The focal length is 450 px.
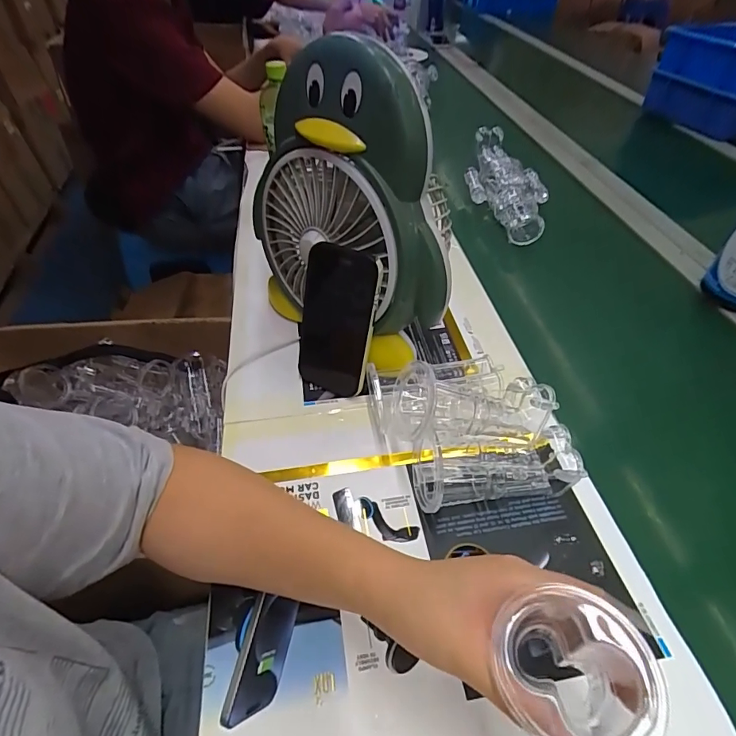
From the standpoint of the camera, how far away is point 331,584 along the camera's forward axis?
0.938 ft

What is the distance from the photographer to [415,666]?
0.312 meters

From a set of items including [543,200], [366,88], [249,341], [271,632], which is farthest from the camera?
[543,200]

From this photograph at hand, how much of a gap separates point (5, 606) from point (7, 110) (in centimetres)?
261.4

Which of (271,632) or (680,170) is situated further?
(680,170)

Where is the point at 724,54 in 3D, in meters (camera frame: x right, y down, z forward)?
(0.708, -0.623, 0.892)

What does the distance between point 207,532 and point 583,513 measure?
0.302 m

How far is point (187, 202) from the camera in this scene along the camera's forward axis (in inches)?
43.72

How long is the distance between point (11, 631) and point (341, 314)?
1.248ft

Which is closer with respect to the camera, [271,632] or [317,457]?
[271,632]

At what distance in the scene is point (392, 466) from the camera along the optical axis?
1.386ft

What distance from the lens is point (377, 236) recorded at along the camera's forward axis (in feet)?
1.339

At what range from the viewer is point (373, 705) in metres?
0.298

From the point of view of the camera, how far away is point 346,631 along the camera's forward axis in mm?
326

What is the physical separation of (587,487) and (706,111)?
1.075 metres

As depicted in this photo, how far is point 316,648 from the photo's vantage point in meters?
0.320

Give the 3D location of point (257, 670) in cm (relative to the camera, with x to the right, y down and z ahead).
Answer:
(-7.7, 21.0, 31.1)

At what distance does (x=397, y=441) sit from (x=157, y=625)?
31.7 cm

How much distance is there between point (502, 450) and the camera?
39.9 cm

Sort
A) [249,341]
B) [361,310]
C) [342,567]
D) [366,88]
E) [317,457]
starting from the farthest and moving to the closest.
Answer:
[249,341] > [361,310] > [317,457] > [366,88] > [342,567]

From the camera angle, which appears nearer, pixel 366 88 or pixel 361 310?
pixel 366 88

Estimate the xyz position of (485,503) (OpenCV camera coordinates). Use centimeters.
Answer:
(10.3, 11.9, 39.4)

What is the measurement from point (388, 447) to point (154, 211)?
1.053 meters
